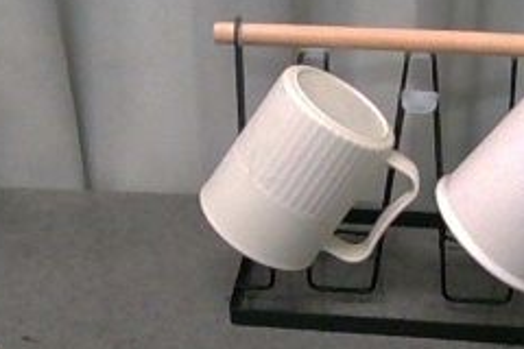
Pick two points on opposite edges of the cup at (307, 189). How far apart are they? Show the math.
Real span ≈ 11.4 cm
Endpoints: (254, 260), (372, 103)
Apparent span = √((372 − 254)² + (260 − 103)²) = 196 px
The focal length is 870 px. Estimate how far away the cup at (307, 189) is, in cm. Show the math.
Distance = focal length × real span / apparent span = 870 × 11.4 / 196 = 50.6 cm
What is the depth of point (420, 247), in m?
0.630
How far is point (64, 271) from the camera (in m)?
0.607
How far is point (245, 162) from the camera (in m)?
0.494
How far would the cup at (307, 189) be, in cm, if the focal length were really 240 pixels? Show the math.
Distance = focal length × real span / apparent span = 240 × 11.4 / 196 = 14.0 cm
